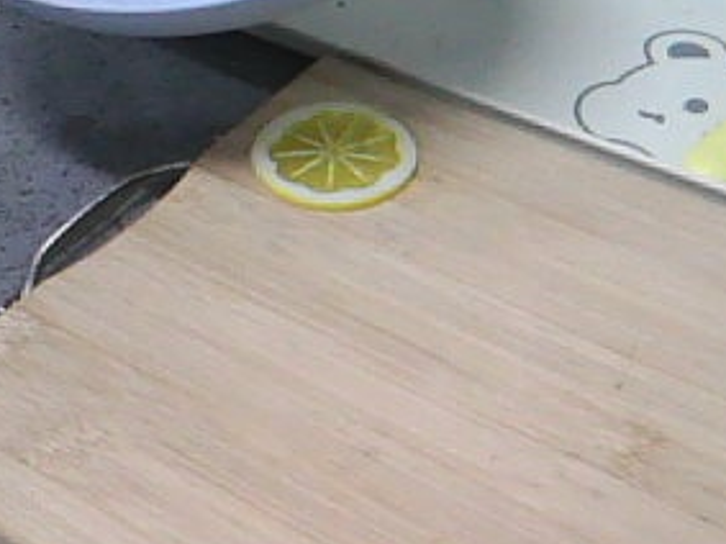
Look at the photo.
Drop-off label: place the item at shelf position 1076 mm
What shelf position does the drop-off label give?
1076 mm
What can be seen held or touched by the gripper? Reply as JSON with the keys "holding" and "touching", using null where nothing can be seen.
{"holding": null, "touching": null}
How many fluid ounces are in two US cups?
Two US cups contain 16 US fluid ounces.
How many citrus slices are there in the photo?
Just one
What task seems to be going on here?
It looks like a task of picking up or placing a lemon slice on a wooden board, though no action is visible.
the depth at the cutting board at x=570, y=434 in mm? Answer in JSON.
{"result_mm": 358}
